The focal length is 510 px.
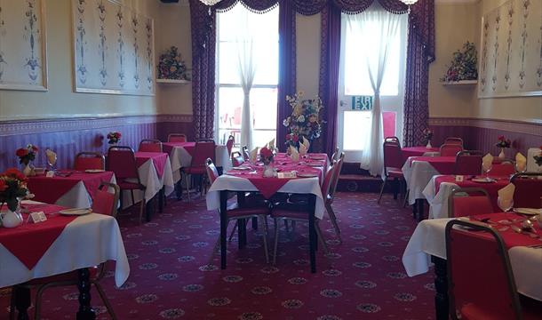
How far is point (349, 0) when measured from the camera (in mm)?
8789

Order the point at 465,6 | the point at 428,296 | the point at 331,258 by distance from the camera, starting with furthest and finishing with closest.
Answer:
the point at 465,6
the point at 331,258
the point at 428,296

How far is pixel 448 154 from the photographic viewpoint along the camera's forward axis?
732 cm

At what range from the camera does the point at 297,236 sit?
5836 millimetres

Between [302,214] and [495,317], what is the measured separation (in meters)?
2.55

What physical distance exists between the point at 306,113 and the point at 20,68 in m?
4.61

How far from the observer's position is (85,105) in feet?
21.3

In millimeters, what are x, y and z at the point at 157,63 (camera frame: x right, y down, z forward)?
(-2020, -1719, 9125)

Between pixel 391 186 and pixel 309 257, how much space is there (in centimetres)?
424

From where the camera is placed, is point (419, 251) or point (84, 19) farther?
point (84, 19)

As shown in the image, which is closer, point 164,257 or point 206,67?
point 164,257

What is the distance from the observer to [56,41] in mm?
5816

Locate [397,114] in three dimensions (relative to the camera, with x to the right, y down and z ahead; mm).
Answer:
(2283, -825, 9227)

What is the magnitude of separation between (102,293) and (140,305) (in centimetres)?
72

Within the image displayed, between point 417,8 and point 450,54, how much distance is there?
99cm

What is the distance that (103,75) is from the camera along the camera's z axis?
6.97m

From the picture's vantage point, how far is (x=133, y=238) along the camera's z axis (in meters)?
5.70

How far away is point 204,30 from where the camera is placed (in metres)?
9.08

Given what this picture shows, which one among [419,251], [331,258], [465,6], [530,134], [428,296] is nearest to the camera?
[419,251]

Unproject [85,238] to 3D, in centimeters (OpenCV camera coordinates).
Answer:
(-105, 45, 291)

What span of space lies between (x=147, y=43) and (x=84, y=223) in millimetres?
6255

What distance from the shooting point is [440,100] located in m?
9.02

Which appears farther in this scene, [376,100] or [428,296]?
[376,100]
